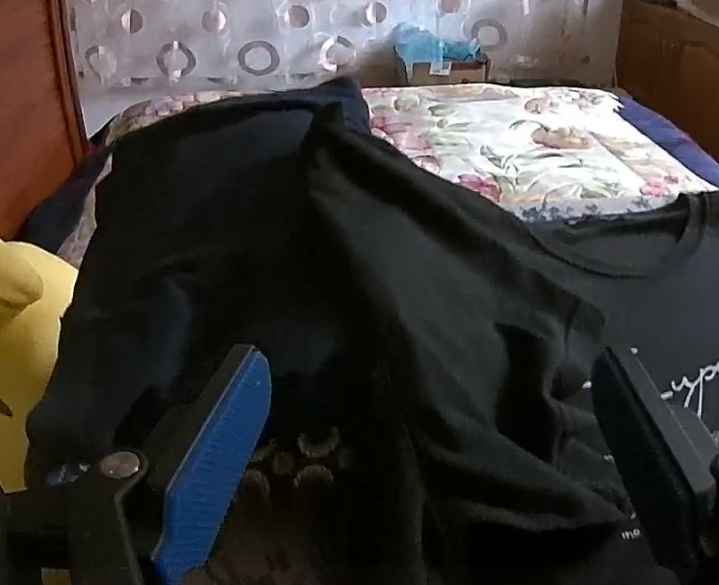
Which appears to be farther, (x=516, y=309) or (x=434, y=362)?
(x=516, y=309)

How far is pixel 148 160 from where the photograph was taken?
0.320 meters

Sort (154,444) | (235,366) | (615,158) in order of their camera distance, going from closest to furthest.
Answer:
(154,444)
(235,366)
(615,158)

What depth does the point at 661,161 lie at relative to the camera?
1.113 metres

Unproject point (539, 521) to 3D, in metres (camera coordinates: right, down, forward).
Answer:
(0.063, 0.087, 0.186)

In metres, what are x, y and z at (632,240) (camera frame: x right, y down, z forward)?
(0.204, -0.035, 0.381)

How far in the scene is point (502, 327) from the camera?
0.284 m

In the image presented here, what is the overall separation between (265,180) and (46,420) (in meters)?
0.157

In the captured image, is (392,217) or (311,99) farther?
(311,99)

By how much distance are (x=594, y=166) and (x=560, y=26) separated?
1.245 metres

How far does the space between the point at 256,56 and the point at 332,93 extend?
178.3cm

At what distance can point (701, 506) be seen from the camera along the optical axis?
2.49 inches

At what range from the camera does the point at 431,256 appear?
0.888ft

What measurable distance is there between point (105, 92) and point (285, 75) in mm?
729

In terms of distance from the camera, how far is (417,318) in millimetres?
214

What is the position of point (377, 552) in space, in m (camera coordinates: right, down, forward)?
(0.004, 0.085, 0.167)

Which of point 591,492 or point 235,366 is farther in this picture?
point 591,492

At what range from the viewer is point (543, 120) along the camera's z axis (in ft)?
4.252

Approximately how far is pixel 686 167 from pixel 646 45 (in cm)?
110.5

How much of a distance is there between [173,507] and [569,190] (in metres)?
1.029

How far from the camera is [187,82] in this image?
6.369 feet

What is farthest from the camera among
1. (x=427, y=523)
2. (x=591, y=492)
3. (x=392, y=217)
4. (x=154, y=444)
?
(x=392, y=217)

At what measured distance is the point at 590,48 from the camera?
2.036m
